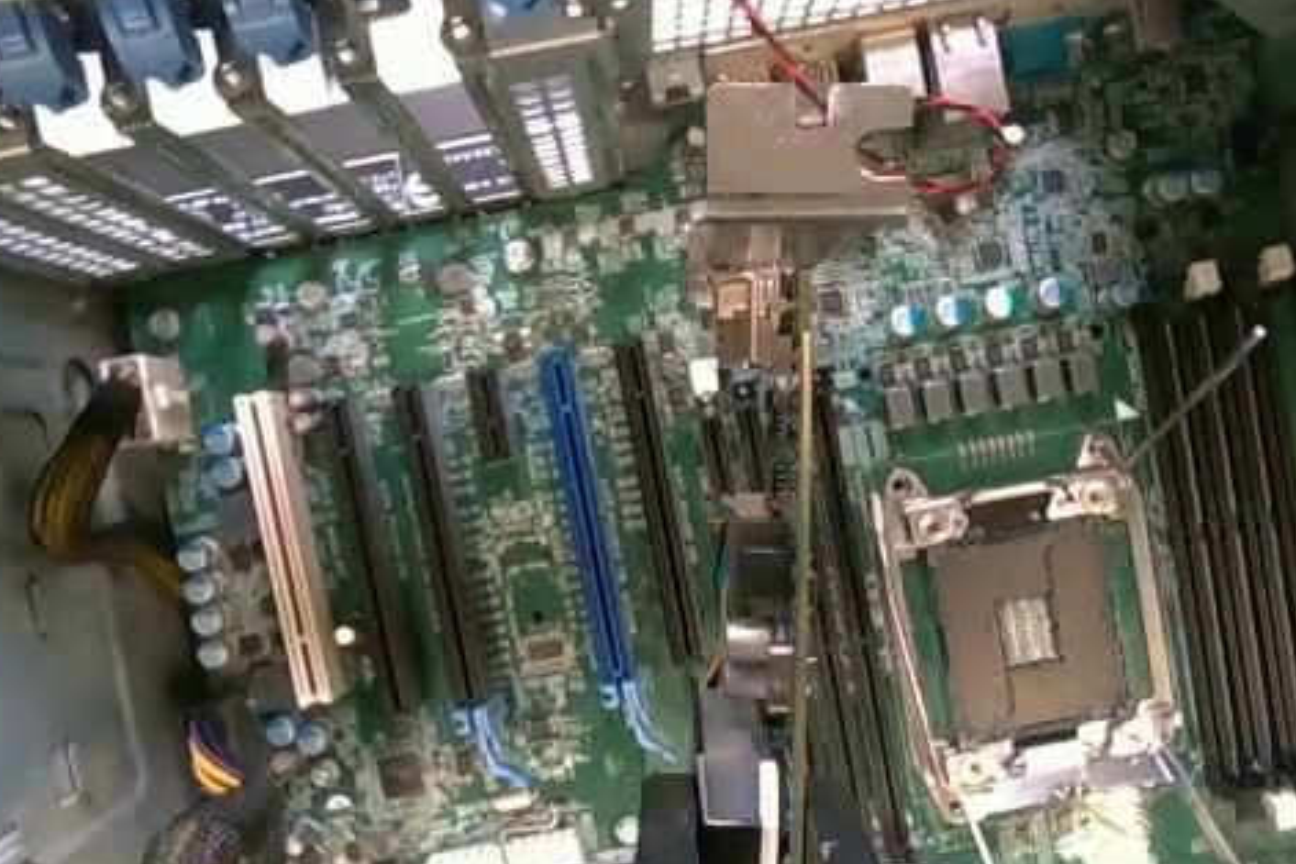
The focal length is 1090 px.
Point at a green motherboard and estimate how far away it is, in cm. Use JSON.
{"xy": [529, 614], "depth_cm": 30.5}
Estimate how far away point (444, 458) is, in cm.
30.2
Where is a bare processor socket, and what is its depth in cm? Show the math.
Position in the image: (1035, 623)
Edges: (1003, 488), (1058, 797)
Size in pixels = √((1058 - 1003)² + (797 - 488)²) = 314 px
True size ≈ 8.7 cm
Distance from the camera = focal length × true size / size in pixels = 1090 × 8.7 / 314 = 30.2 cm
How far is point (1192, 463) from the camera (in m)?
0.303
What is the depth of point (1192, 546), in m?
0.301
